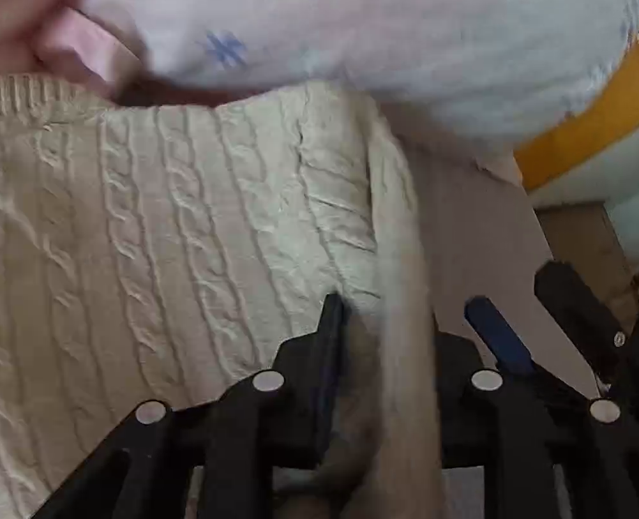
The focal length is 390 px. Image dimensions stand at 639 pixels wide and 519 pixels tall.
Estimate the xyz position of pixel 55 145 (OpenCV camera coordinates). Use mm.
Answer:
(-122, -46, 142)

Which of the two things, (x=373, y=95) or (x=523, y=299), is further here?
(x=523, y=299)

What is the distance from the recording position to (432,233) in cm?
32.9

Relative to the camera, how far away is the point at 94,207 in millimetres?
143

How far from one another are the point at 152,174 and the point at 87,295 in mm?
59

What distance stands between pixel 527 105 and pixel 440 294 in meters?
0.17

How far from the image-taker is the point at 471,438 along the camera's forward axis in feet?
0.22

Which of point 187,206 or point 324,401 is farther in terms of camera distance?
point 187,206

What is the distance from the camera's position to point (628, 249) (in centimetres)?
369.8

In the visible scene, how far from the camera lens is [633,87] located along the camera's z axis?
1021mm

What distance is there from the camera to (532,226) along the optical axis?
449 mm

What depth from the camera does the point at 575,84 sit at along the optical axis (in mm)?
252

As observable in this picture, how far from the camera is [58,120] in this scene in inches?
5.78

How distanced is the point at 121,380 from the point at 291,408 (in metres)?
0.08

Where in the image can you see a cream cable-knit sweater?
(112, 255)

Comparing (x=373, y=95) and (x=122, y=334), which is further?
(x=373, y=95)

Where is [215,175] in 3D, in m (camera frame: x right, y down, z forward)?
(-0.045, -0.034, 0.159)

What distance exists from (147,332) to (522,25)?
0.817ft
